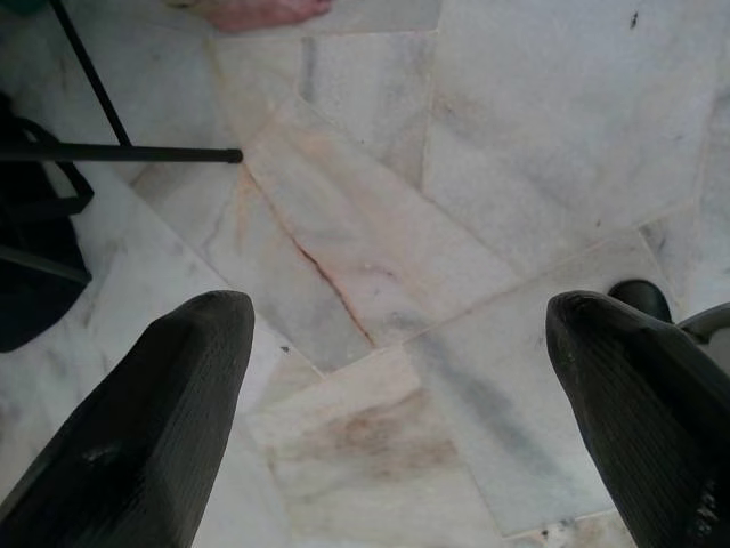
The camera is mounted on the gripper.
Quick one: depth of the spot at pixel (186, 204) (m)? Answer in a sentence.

It's about 0.812 m away.

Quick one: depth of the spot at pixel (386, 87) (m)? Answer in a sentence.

It's about 0.662 m away.

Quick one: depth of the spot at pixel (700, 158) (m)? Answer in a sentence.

It's about 0.538 m away.

